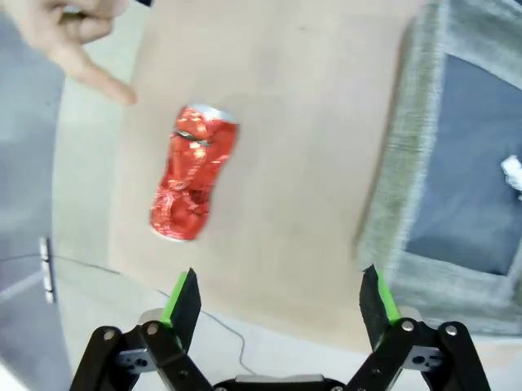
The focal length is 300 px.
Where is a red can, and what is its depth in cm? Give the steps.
Location: (194, 183)
Opposite edges: (166, 164), (215, 181)
Size in pixels = sqrt((215 - 166)^2 + (181 - 164)^2) = 52 px
Physical size: about 4.8 cm
Distance = focal length * physical size / size in pixels = 300 * 4.8 / 52 = 27.7 cm
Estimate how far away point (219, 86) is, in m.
0.272
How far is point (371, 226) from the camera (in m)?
0.258
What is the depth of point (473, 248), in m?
0.255
